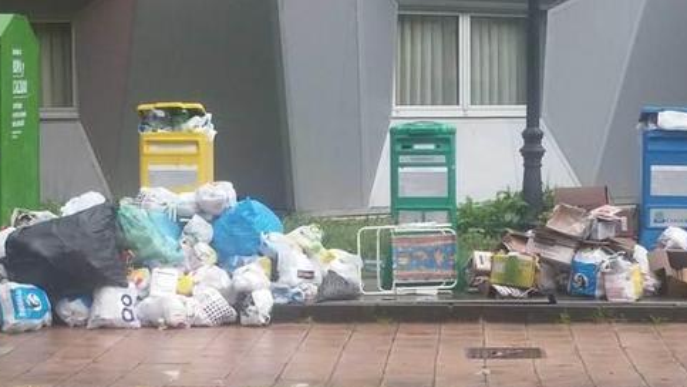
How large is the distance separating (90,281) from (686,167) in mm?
5116

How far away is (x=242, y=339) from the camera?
1031 centimetres

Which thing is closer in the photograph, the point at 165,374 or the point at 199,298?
the point at 165,374

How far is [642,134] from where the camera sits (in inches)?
476

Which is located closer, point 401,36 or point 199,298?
point 199,298

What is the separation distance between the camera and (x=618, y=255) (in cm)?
1113

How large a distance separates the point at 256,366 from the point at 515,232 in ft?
10.7

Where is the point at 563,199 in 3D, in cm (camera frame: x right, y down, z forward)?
(188, 5, 1179)

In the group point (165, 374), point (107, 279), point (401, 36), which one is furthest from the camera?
point (401, 36)

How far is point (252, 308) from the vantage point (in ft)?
35.3

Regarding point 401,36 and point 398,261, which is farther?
point 401,36

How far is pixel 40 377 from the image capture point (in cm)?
900

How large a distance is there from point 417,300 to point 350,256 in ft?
2.45

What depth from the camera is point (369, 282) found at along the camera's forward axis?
39.7ft

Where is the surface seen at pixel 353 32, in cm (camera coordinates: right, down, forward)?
(11, -183, 1576)

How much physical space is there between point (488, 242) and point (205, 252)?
9.15 feet

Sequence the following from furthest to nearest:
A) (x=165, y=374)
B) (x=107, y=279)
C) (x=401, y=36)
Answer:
1. (x=401, y=36)
2. (x=107, y=279)
3. (x=165, y=374)

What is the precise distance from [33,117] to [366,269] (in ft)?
10.5

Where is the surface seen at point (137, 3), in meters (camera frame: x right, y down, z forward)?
(-2.47, -2.28, 16.89)

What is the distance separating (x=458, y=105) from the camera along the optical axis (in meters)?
17.0

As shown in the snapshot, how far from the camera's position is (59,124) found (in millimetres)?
17537

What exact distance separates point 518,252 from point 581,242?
533mm

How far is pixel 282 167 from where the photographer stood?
16707 mm
